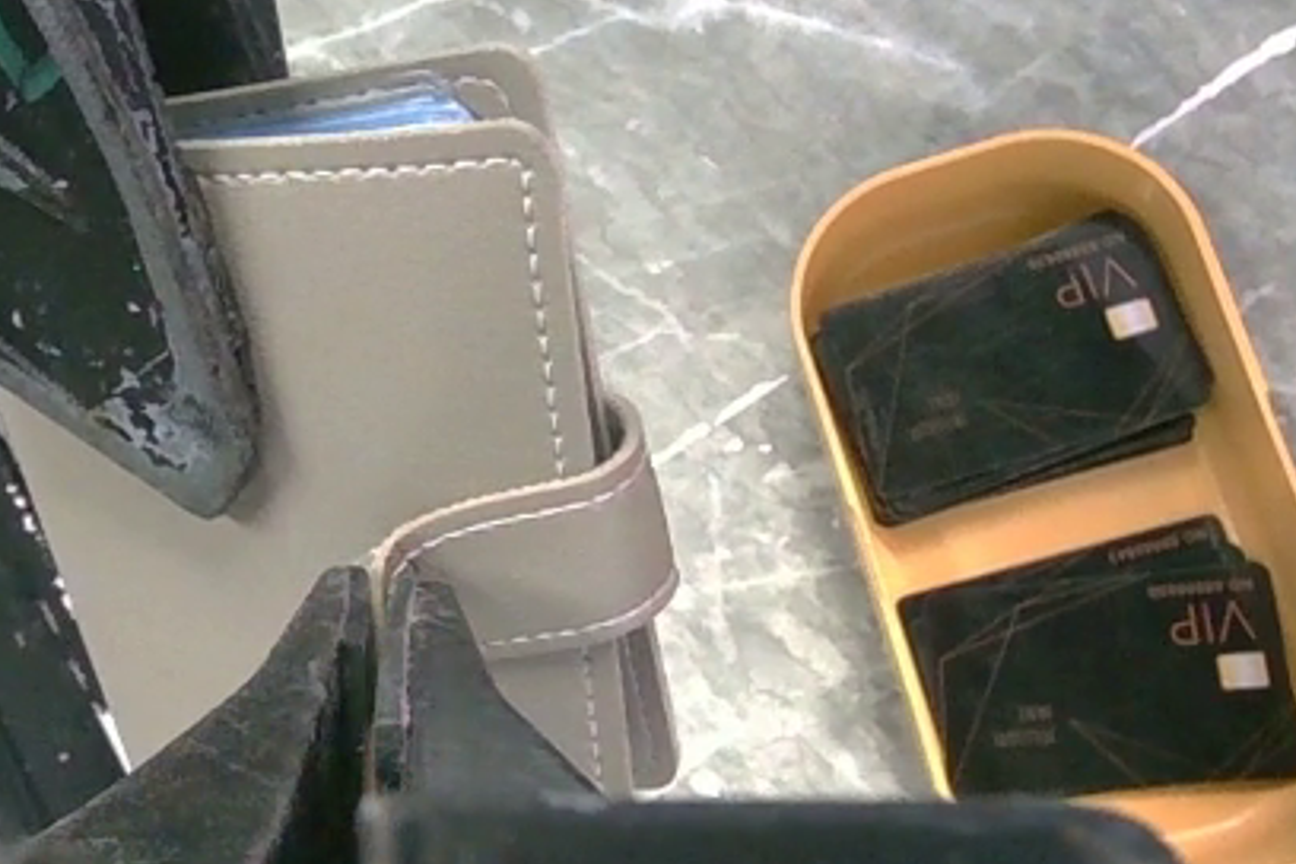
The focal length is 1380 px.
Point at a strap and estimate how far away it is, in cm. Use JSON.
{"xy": [547, 554], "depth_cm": 15.2}
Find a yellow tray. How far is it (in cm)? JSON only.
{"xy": [960, 204], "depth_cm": 36.7}
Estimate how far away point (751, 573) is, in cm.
39.4
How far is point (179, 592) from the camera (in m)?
0.17
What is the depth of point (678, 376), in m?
0.41
